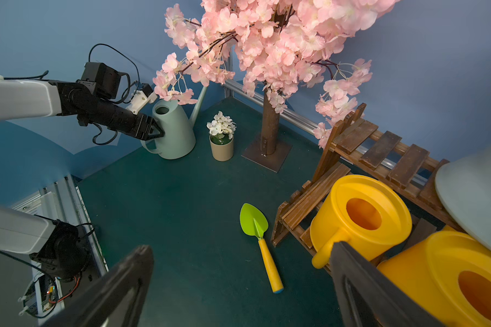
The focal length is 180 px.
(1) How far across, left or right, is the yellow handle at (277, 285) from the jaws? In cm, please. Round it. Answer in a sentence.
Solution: The horizontal offset in the image from the tool tip to the yellow handle at (277, 285) is 10 centimeters to the right.
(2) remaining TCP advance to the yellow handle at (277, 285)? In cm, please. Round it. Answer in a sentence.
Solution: The gripper's remaining advance to be level with the yellow handle at (277, 285) is 18 centimeters.
